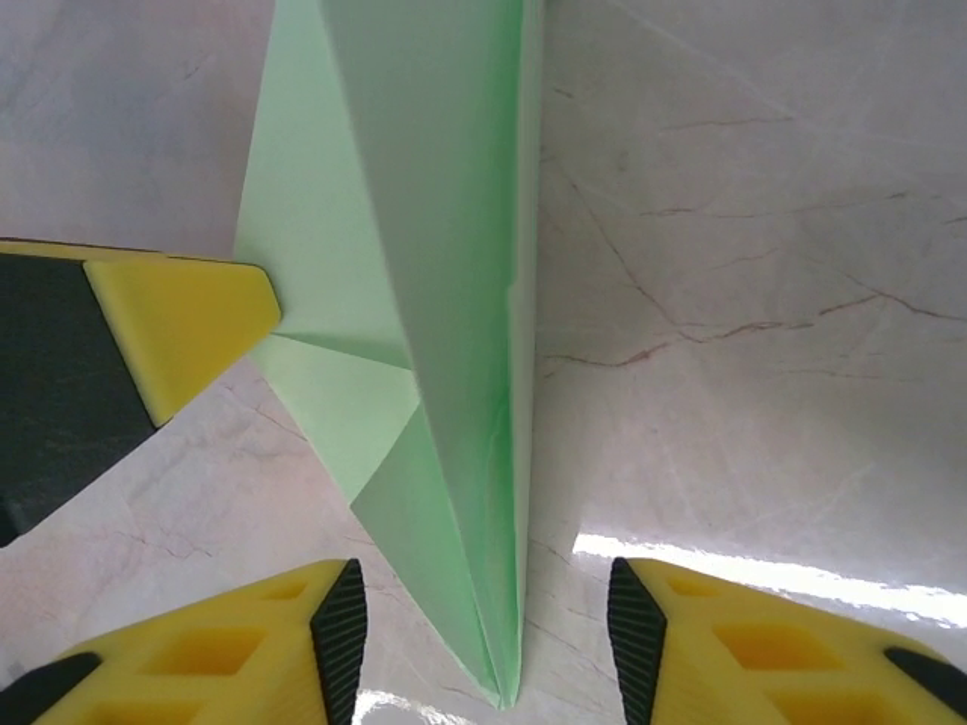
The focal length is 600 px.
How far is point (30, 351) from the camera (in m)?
0.11
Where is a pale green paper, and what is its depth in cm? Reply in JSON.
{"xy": [337, 166], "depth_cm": 13.7}
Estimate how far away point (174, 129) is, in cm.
20.7
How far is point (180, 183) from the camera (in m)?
0.21
